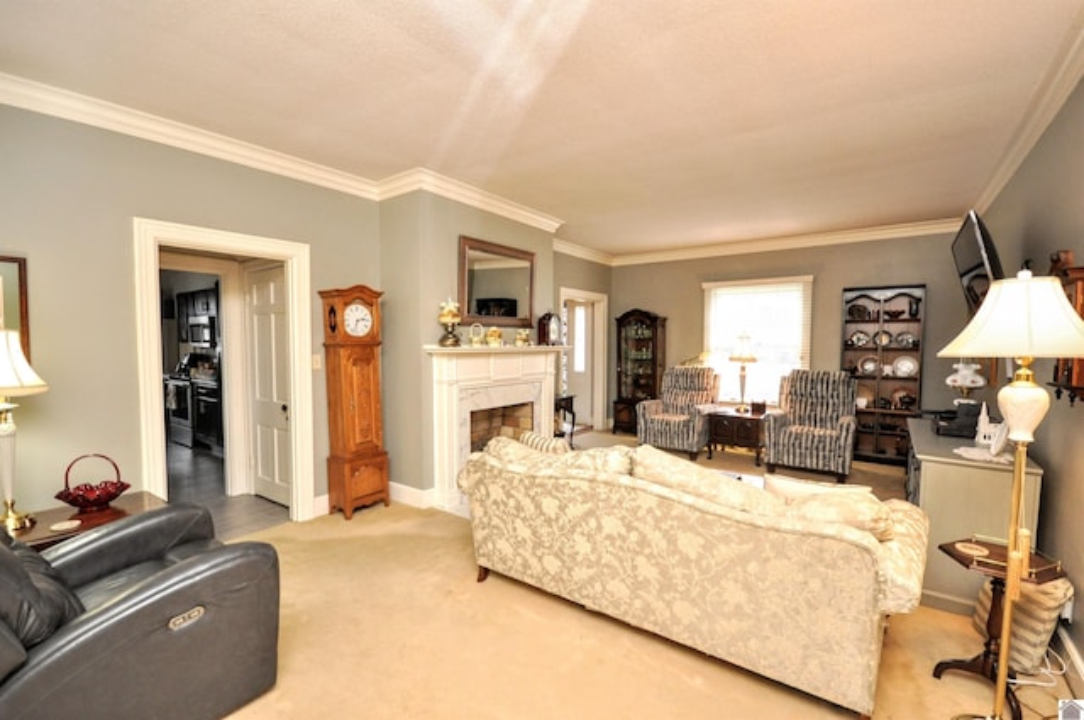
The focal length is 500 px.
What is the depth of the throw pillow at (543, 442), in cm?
273.2
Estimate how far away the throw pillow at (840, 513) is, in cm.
182.7
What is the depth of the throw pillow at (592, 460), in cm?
231.1
